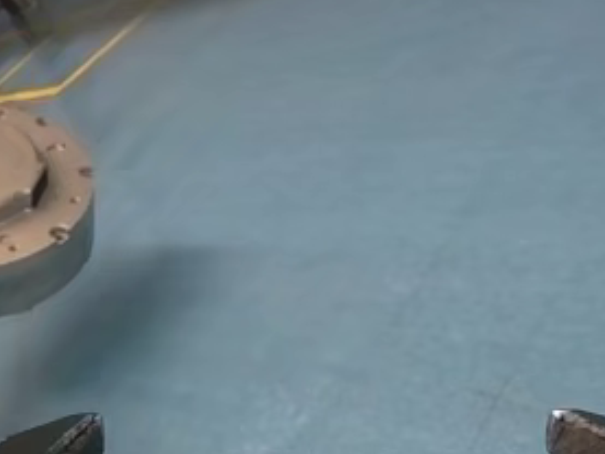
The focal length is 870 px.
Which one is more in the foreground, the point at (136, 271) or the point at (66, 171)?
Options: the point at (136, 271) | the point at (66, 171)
the point at (66, 171)
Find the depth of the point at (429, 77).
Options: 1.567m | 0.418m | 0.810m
0.418m
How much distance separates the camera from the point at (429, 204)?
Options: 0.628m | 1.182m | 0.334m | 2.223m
0.334m
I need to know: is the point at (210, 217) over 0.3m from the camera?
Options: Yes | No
Yes
